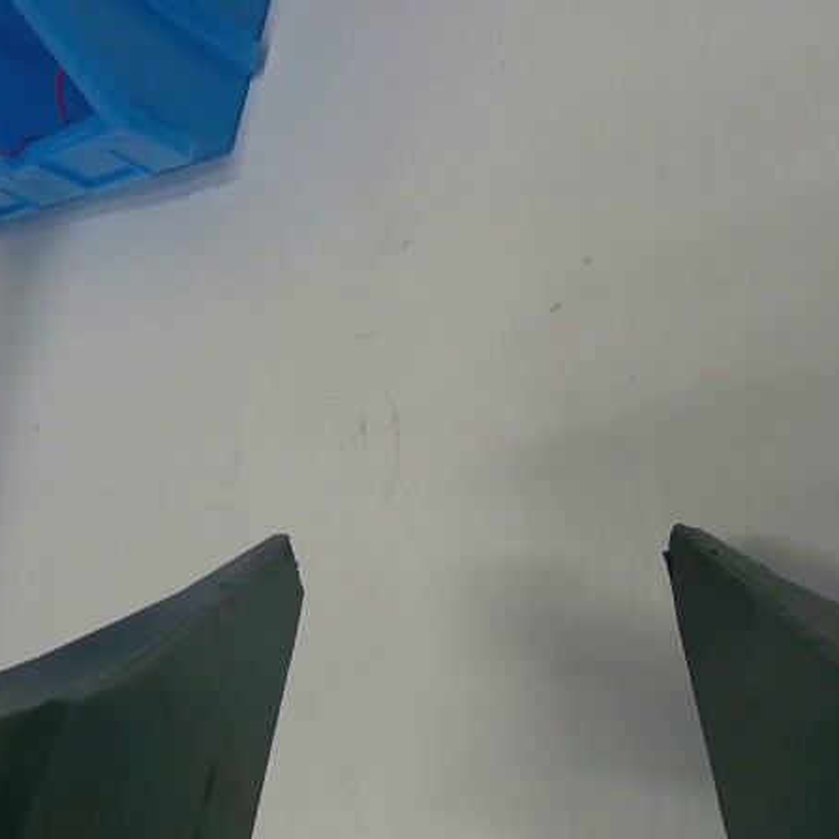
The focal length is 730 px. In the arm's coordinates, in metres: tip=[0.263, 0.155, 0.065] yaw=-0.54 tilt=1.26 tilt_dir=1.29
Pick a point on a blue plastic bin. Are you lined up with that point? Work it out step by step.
Blue plastic bin: at (29, 104)
Spot straight below the gripper: (621, 575)
Offset right in the picture: about -0.316 m
Offset up in the picture: about 0.282 m
Picture right, in the arm's axes = (cos(yaw), sin(yaw)) = (cos(-0.54), sin(-0.54)) = (0.858, -0.514)
Picture up, in the arm's axes = (-sin(yaw), cos(yaw)) = (0.514, 0.858)
Move = offset right * picture right + offset up * picture up = -0.316 * (0.858, -0.514) + 0.282 * (0.514, 0.858) = (-0.126, 0.404) m
New position = tip + move = (0.263, 0.155) + (-0.126, 0.404) = (0.137, 0.559) m
Distance to move = sqrt((-0.126)^2 + 0.404^2) = 0.423 m
Lined up (within 0.02 m)? 0.423 >= 0.02, so no
